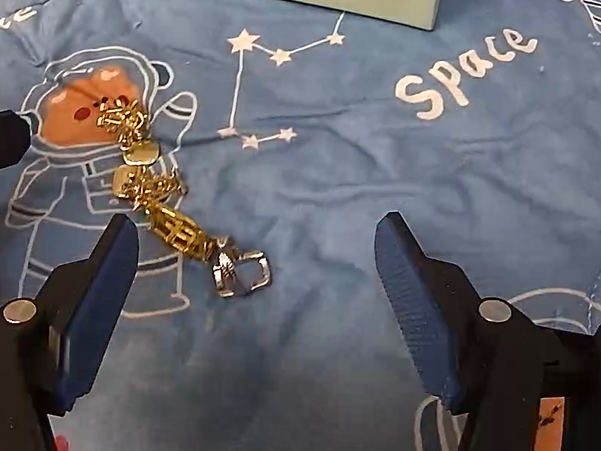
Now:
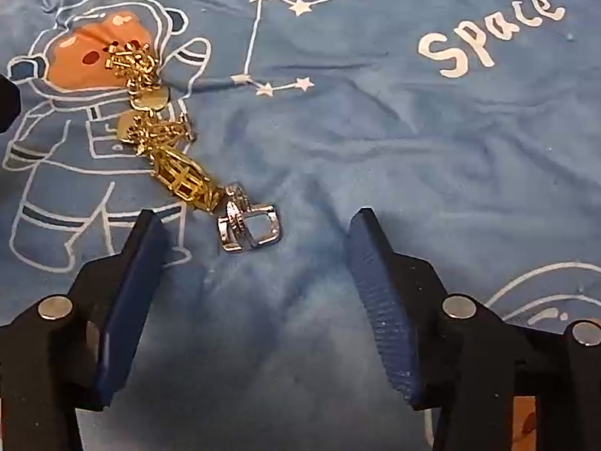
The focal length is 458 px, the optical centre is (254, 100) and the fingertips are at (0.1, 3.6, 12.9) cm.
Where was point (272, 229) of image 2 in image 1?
[263, 275]
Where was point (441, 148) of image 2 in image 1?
[419, 189]
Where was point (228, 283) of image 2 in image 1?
[224, 326]
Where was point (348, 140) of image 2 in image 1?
[332, 186]
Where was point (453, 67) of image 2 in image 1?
[429, 108]
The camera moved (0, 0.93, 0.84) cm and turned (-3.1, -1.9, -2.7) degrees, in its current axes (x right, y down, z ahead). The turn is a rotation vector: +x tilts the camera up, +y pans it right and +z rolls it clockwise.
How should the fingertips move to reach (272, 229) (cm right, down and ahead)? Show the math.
Same point in image 1: (263, 275)
Lens distortion: too large to triangulate
Estimated depth: about 12.1 cm
Right of the camera = (x - centre x) * depth / focal length = (272 - 254) * 12.1 / 458 = 0.5 cm
Down from the camera = (y - centre y) * depth / focal length = (229 - 100) * 12.1 / 458 = 3.4 cm
Offset = (right, down, depth) - fingertips = (0.5, 3.4, 12.1) - (0.1, 3.6, 12.9) = (0.4, -0.2, -0.8) cm
Would closing now pinch that exact spot? yes
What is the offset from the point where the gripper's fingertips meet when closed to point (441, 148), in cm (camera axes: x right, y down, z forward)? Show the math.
Same point in image 1: (419, 189)
Lens distortion: too large to triangulate
Estimated depth: about 12.9 cm
Right of the camera: about 5.6 cm
Down from the camera: about 1.5 cm
Offset = (right, down, depth) - fingertips = (5.6, 1.5, 12.9) - (0.1, 3.6, 12.9) = (5.5, -2.1, 0.0) cm
Would closing now pinch that exact spot? no
